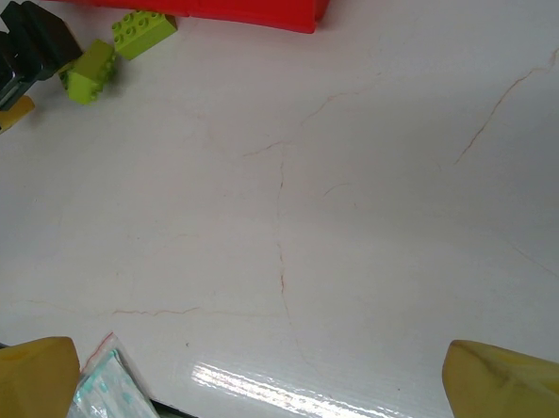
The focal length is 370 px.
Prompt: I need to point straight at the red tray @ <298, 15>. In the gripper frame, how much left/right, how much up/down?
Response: 2.7 cm right and 8.8 cm up

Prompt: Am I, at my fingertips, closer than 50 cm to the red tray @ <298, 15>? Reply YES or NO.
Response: YES

